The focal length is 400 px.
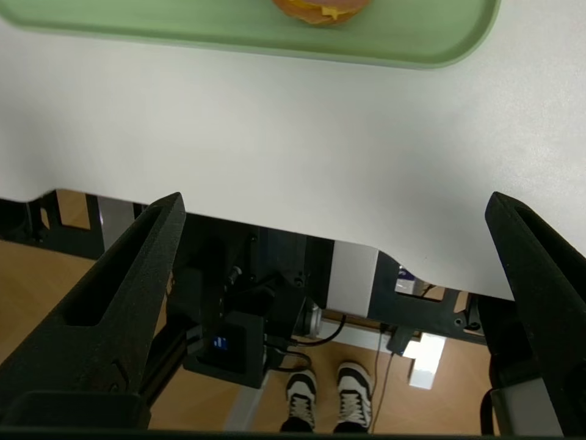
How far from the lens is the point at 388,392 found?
138.7 centimetres

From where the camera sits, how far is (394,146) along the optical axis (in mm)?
293

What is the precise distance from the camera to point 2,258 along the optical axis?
62.05 inches

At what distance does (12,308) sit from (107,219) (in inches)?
61.54

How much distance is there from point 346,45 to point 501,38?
0.099m

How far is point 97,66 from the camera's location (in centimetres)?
33.3

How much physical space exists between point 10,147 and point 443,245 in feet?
1.372

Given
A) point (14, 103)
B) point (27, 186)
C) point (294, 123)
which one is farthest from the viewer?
point (27, 186)

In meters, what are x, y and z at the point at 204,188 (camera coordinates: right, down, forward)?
(-0.078, -0.028, 0.352)

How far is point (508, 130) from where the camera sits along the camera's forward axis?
0.267 metres

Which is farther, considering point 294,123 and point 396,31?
point 294,123

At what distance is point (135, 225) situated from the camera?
100mm

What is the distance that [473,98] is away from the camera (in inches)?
10.44

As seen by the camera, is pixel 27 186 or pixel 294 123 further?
pixel 27 186

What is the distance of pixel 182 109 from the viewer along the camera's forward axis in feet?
1.071

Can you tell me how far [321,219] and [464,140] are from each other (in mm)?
125

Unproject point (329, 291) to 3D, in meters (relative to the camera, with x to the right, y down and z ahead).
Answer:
(0.044, 0.085, 0.474)

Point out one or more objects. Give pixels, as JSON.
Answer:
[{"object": "bun", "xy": [321, 8]}]
